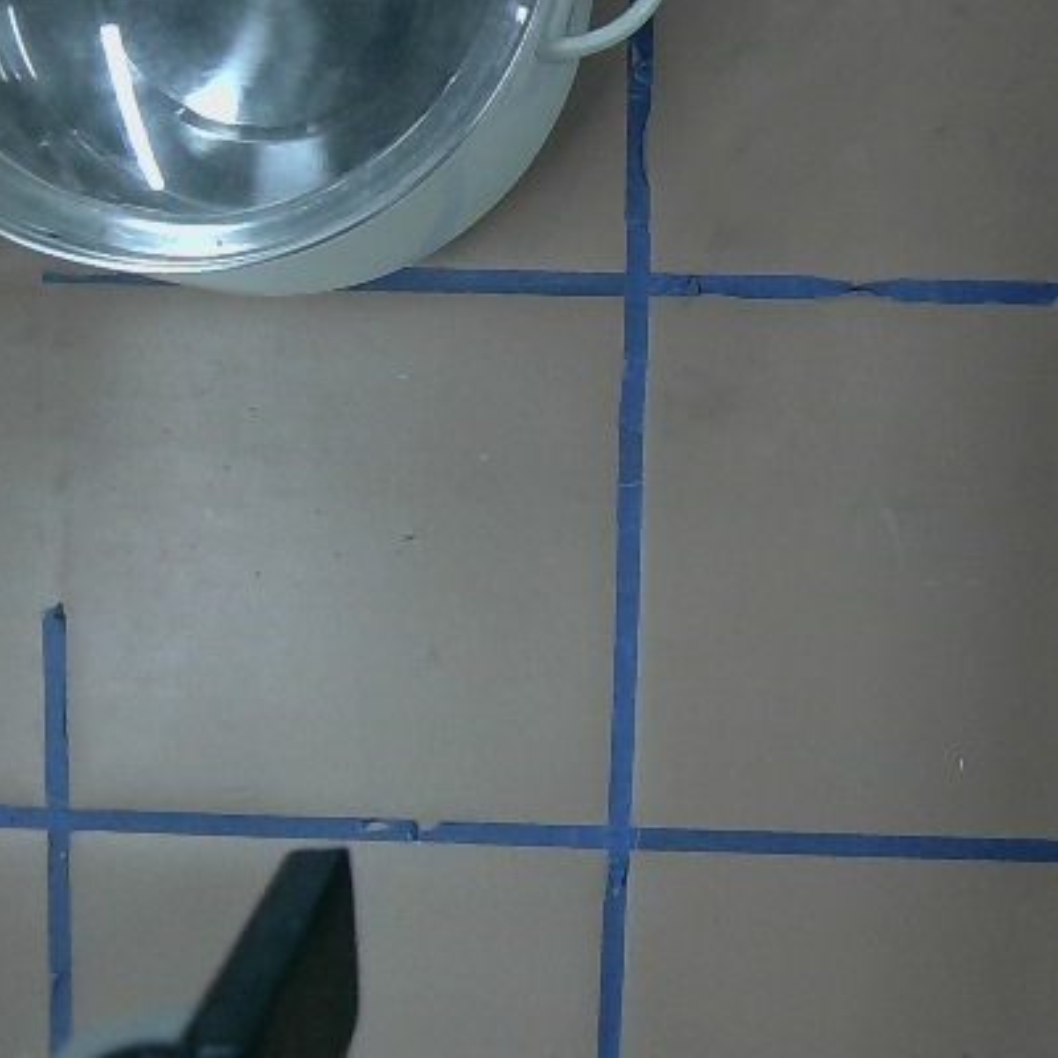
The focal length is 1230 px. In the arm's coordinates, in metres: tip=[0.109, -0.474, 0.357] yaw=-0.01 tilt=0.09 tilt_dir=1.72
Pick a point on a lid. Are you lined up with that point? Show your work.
Lid: pixel (167, 27)
Going straight down, the gripper lands at: (674, 540)
Offset right in the image ≈ -0.168 m
Offset up in the image ≈ 0.190 m
Image right, in the arm's axes = (cos(yaw), sin(yaw)) = (cos(-0.01), sin(-0.01)) = (1.000, -0.010)
Image up, in the arm's axes = (-sin(yaw), cos(yaw)) = (0.010, 1.000)
Move = offset right · image right + offset up · image up = -0.168 · (1.000, -0.010) + 0.190 · (0.010, 1.000) = (-0.166, 0.192) m
Goal = tip + move = (0.109, -0.474) + (-0.166, 0.192) = (-0.057, -0.282) m
Length of the move = √((-0.166)² + 0.192²) = 0.254 m
Lined up (within 0.02 m)? 0.254 ≥ 0.02, so no
